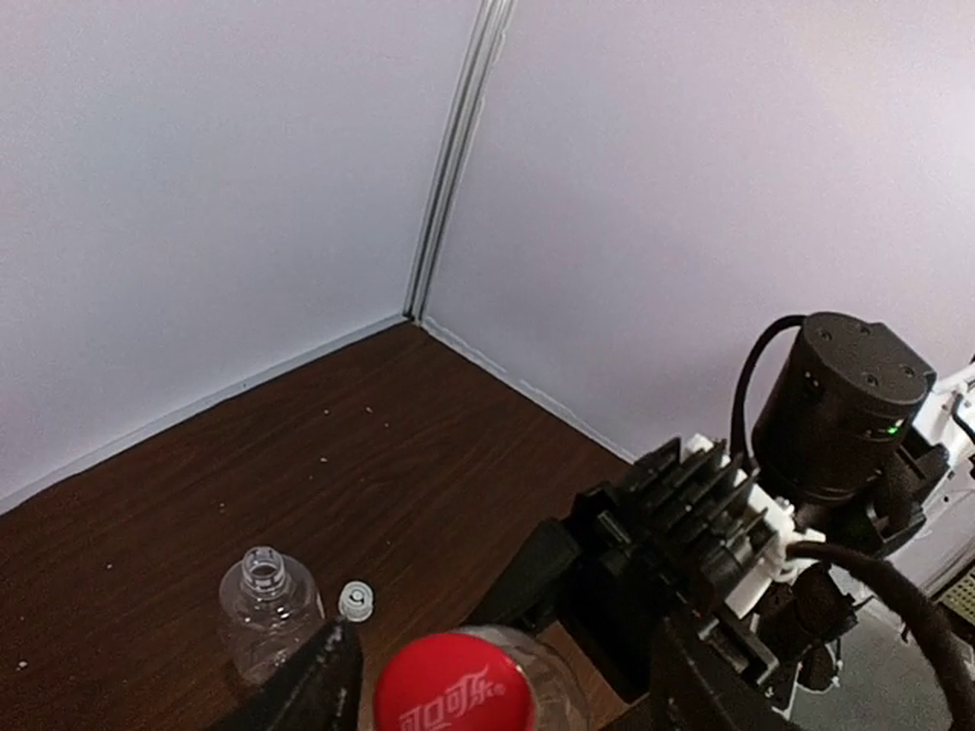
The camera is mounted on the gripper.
As a shutter curtain closes across the frame starting from the right, which is hidden last, the red cap at column 454, row 681 or the bottle at column 268, row 593? Answer in JSON.
=> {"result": "the bottle"}
Which would survive longer if the image were gradually cropped from the left: the red cap at column 454, row 681 or the bottle at column 268, row 593? Answer in JSON.
=> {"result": "the red cap"}
